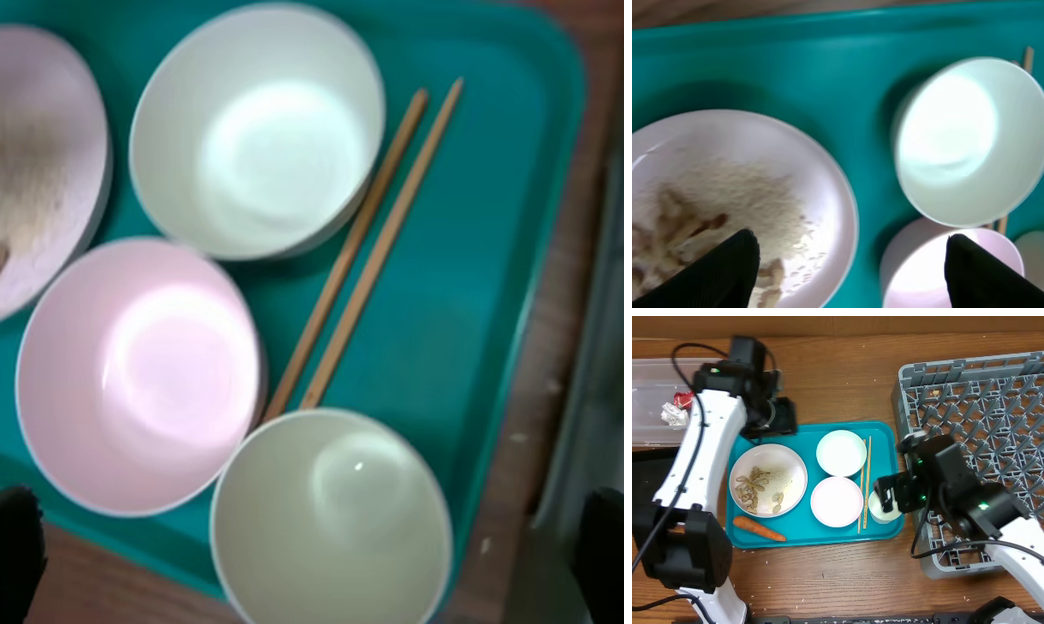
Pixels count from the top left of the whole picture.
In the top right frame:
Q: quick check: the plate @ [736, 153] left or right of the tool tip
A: I'd say left.
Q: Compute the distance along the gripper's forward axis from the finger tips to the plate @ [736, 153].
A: Around 118 millimetres forward.
